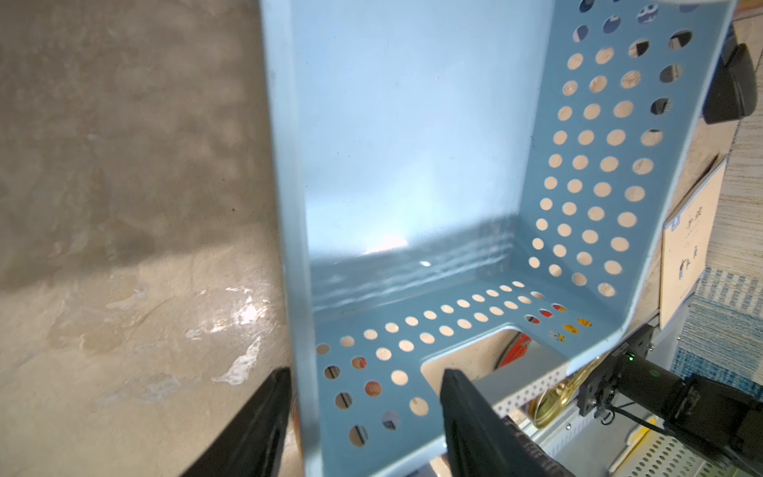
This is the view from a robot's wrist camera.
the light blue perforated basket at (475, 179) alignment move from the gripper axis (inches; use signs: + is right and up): +2.9, +1.3
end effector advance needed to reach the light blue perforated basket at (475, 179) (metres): 0.124
